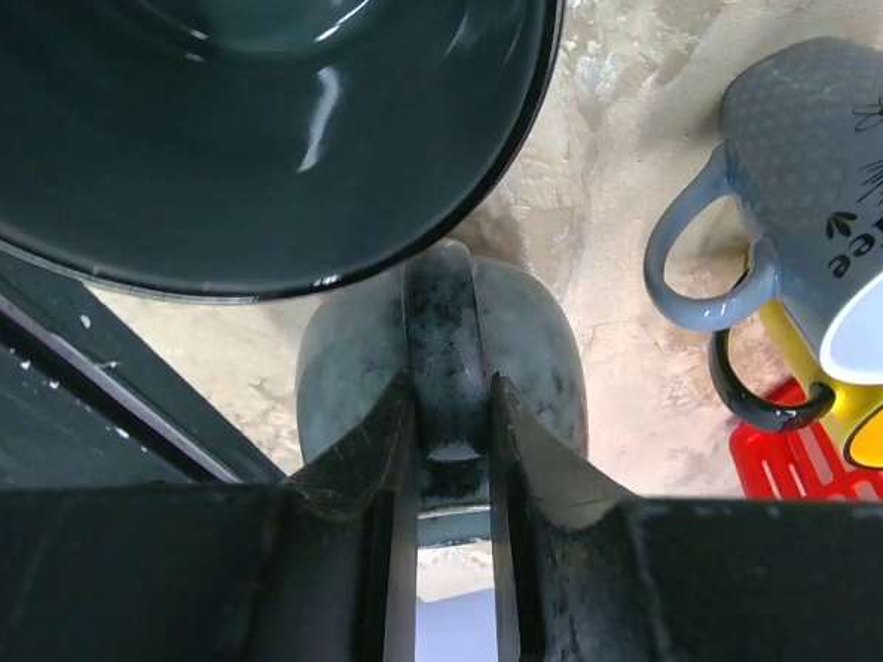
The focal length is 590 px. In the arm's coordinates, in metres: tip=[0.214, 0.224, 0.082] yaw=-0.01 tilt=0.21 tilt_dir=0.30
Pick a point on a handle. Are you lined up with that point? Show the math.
Handle: pixel (723, 311)
Where the gripper would land: (456, 384)
Offset right in the picture ~ 0.073 m
Offset up in the picture ~ 0.009 m
Picture right, in the arm's axes = (cos(yaw), sin(yaw)) = (cos(-0.01), sin(-0.01)) = (1.000, -0.010)
Picture up, in the arm's axes = (-sin(yaw), cos(yaw)) = (0.010, 1.000)
Move = offset right * picture right + offset up * picture up = 0.073 * (1.000, -0.010) + 0.009 * (0.010, 1.000) = (0.073, 0.008) m
Target = tip + move = (0.214, 0.224) + (0.073, 0.008) = (0.287, 0.232) m
Distance to move = sqrt(0.073**2 + 0.008**2) = 0.073 m
Lined up (within 0.02 m)? 0.073 >= 0.02, so no
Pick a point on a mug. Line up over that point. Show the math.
Mug: pixel (818, 159)
Where the gripper would land: (456, 384)
Offset right in the picture ~ 0.097 m
Offset up in the picture ~ 0.043 m
Picture right, in the arm's axes = (cos(yaw), sin(yaw)) = (cos(-0.01), sin(-0.01)) = (1.000, -0.010)
Picture up, in the arm's axes = (-sin(yaw), cos(yaw)) = (0.010, 1.000)
Move = offset right * picture right + offset up * picture up = 0.097 * (1.000, -0.010) + 0.043 * (0.010, 1.000) = (0.097, 0.042) m
Target = tip + move = (0.214, 0.224) + (0.097, 0.042) = (0.311, 0.266) m
Distance to move = sqrt(0.097**2 + 0.042**2) = 0.106 m
Lined up before the move (within 0.02 m)? 0.106 >= 0.02, so no
